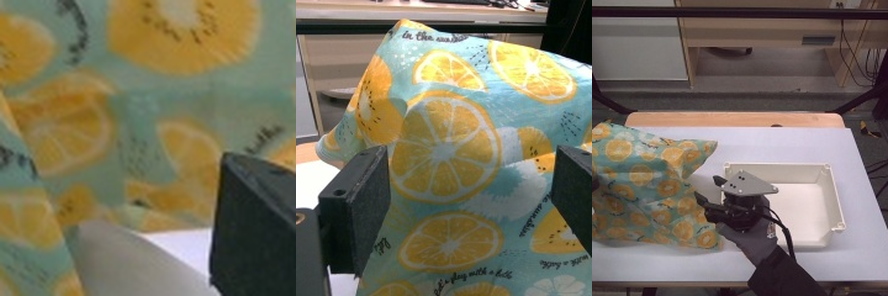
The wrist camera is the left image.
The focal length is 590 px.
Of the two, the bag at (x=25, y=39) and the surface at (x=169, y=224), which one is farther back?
Ranking the bag at (x=25, y=39) and the surface at (x=169, y=224) by depth, the farther comes out as the surface at (x=169, y=224).
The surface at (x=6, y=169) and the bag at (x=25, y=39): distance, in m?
distance from the surface at (x=6, y=169) to the bag at (x=25, y=39) is roughly 0.035m
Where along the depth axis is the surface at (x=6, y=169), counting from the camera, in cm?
Along the camera's viewing axis, the surface at (x=6, y=169) is 14.4cm out.
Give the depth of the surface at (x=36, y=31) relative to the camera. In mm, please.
The surface at (x=36, y=31) has a depth from the camera of 151mm.
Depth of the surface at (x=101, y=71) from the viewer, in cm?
Relative to the camera, the surface at (x=101, y=71) sits at a depth of 18.3cm.
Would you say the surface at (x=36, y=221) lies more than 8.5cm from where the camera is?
Yes
